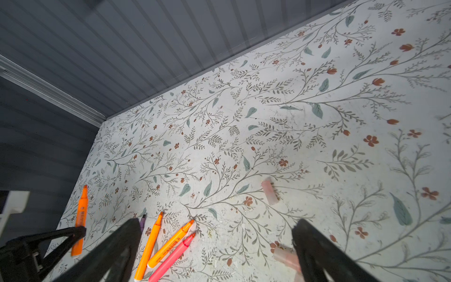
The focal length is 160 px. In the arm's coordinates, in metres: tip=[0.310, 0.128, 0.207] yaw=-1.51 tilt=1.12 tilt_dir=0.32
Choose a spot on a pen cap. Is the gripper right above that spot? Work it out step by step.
Pen cap: at (289, 259)
Spot straight below the gripper: (276, 240)
Error right in the picture ≈ 0.013 m
Error up in the picture ≈ -0.021 m
Picture right, in the arm's axes = (cos(yaw), sin(yaw)) = (cos(-1.51), sin(-1.51)) = (0.061, -0.998)
Picture up, in the arm's axes = (-sin(yaw), cos(yaw)) = (0.998, 0.061)
Move = error right · picture right + error up · picture up = 0.013 · (0.061, -0.998) + (-0.021) · (0.998, 0.061) = (-0.020, -0.014) m
Goal = tip + move = (0.310, 0.128) + (-0.020, -0.014) = (0.290, 0.114) m
Distance to move = √((-0.020)² + (-0.014)²) = 0.024 m
Lined up (within 0.02 m)? 0.024 ≥ 0.02, so no
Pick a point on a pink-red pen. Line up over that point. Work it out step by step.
Pink-red pen: at (182, 248)
Spot straight below the gripper: (276, 240)
Error right in the picture ≈ -0.169 m
Error up in the picture ≈ -0.006 m
Picture right, in the arm's axes = (cos(yaw), sin(yaw)) = (cos(-1.51), sin(-1.51)) = (0.061, -0.998)
Picture up, in the arm's axes = (-sin(yaw), cos(yaw)) = (0.998, 0.061)
Move = error right · picture right + error up · picture up = -0.169 · (0.061, -0.998) + (-0.006) · (0.998, 0.061) = (-0.016, 0.168) m
Goal = tip + move = (0.310, 0.128) + (-0.016, 0.168) = (0.294, 0.296) m
Distance to move = √((-0.016)² + 0.168²) = 0.169 m
Already lined up (within 0.02 m)? 0.169 ≥ 0.02, so no
